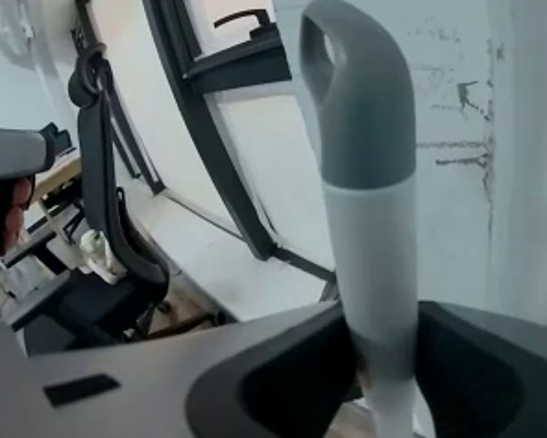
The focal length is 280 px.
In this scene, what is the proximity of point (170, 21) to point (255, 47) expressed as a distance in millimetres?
444

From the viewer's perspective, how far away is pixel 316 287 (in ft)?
3.711

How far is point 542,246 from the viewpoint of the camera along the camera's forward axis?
115 mm

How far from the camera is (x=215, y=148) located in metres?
1.090

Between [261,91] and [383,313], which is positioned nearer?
[383,313]

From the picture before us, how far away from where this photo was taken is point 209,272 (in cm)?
153.8

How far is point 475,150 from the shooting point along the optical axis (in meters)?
0.088

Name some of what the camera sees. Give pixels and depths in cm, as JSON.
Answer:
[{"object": "grey cap", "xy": [355, 100], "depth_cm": 5.3}]

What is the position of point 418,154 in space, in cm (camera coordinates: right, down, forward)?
(6.3, -2.8, 10.9)

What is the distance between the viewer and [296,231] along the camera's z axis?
112.7cm

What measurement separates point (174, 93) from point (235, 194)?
454 millimetres

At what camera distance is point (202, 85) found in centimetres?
88.6

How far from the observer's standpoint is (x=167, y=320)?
143.4 cm

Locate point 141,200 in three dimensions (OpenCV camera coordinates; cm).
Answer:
(-123.3, -13.9, 271.0)

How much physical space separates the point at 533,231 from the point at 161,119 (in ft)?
5.722

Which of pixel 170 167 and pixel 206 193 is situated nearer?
pixel 206 193

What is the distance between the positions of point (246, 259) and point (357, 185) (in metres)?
1.416

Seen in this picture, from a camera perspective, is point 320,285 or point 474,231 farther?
point 320,285
